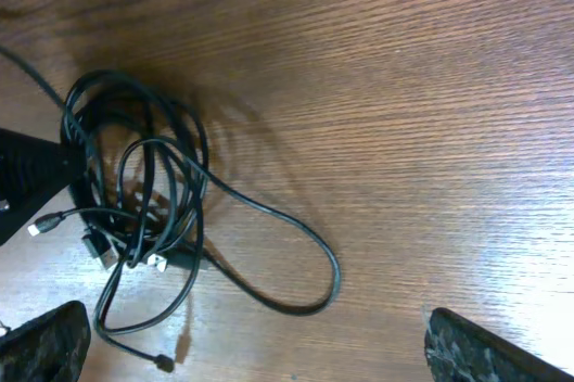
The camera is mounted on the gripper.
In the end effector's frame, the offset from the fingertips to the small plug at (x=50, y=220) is 15.8 cm left, 5.5 cm down and 15.7 cm forward.
